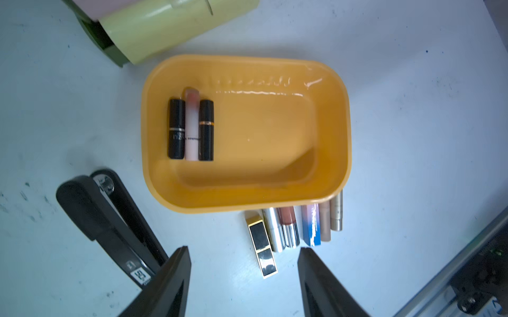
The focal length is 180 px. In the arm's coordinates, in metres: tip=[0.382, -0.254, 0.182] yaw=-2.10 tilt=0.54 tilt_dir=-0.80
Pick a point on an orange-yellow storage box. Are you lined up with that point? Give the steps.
Orange-yellow storage box: at (264, 143)
Where the gripper would land: (235, 209)
Offset right in the image ~ 0.048 m
Offset up in the image ~ 0.079 m
Image right, in the arm's axes = (cos(yaw), sin(yaw)) = (cos(-2.10), sin(-2.10)) = (-0.505, -0.863)
Image up, in the arm's axes = (-sin(yaw), cos(yaw)) = (0.863, -0.505)
Move = offset right * image right + offset up * image up = 0.048 * (-0.505, -0.863) + 0.079 * (0.863, -0.505) = (0.044, -0.081) m
Target = tip + move = (0.382, -0.254) + (0.044, -0.081) = (0.426, -0.335) m
Distance to move = sqrt(0.044**2 + (-0.081)**2) = 0.092 m
Lined up (within 0.02 m)? 0.092 >= 0.02, so no
